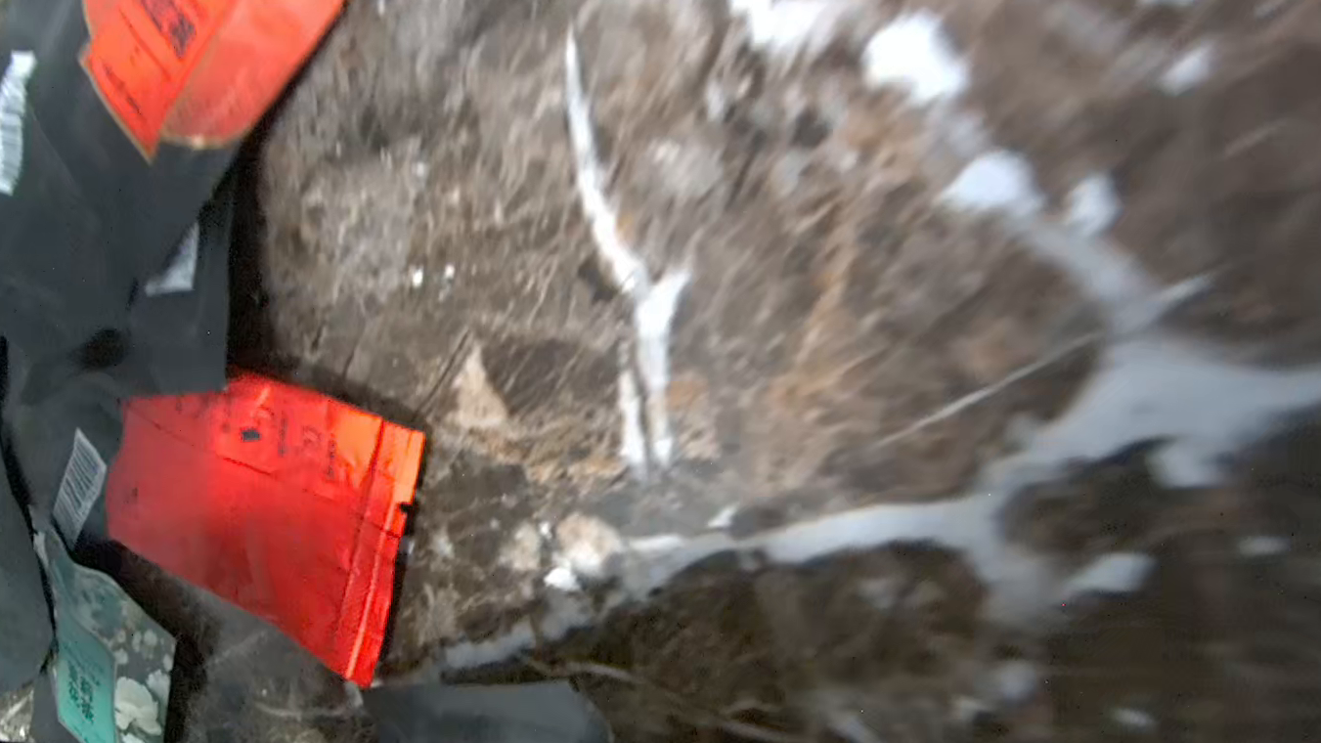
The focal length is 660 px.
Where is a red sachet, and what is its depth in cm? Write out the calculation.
Pixel: (262, 482)
Edges: (231, 602), (296, 387)
Size in the image = sqrt((296 - 231)**2 + (602 - 387)**2) = 225 px
Real size ~ 5.0 cm
Depth = focal length * real size / size in the image = 660 * 5.0 / 225 = 14.7 cm
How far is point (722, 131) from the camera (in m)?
0.10
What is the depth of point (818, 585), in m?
0.10
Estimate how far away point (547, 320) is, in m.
0.12
